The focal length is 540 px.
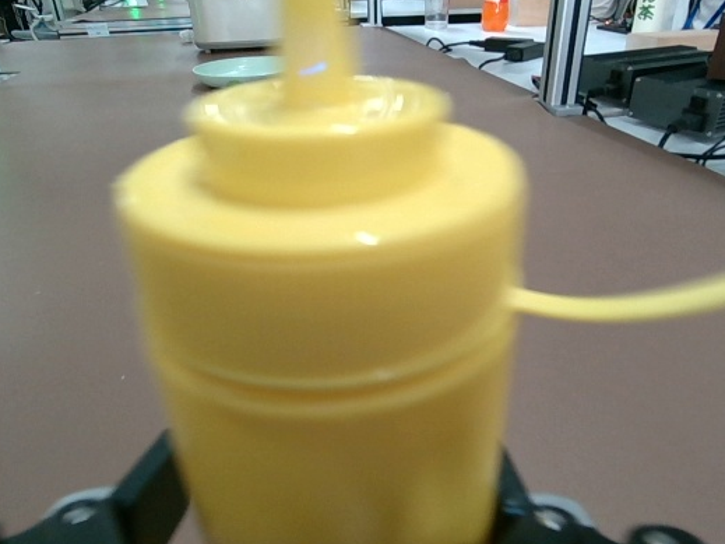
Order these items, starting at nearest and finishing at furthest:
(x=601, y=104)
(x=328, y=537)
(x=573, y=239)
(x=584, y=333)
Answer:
(x=328, y=537) → (x=584, y=333) → (x=573, y=239) → (x=601, y=104)

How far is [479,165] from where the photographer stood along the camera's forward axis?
0.308ft

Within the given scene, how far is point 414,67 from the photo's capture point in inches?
41.43

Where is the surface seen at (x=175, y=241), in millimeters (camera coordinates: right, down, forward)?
(-25, -4, 74)

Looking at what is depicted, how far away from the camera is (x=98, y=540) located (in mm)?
104

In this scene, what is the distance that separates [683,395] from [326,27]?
264mm

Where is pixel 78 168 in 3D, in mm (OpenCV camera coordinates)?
(-307, -112, 583)

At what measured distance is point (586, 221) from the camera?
43.4cm

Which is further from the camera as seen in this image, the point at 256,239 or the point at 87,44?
the point at 87,44

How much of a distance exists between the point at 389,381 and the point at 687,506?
19.2 centimetres

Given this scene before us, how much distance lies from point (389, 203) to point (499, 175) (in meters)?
0.027

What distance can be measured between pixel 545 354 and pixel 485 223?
23.0 centimetres

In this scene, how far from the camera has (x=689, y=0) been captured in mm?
1617

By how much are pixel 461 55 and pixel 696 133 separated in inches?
26.99

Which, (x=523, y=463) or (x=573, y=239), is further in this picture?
(x=573, y=239)

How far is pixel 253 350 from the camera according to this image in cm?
7.9

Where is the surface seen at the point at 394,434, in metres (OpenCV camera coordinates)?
(0.005, 0.026, 0.088)

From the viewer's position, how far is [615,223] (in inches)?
16.94

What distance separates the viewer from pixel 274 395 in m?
0.083

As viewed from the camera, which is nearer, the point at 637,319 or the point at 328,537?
the point at 328,537

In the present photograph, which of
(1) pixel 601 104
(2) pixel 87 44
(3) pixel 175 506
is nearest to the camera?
(3) pixel 175 506

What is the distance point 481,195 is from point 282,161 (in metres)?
0.032

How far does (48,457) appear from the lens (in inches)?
9.56
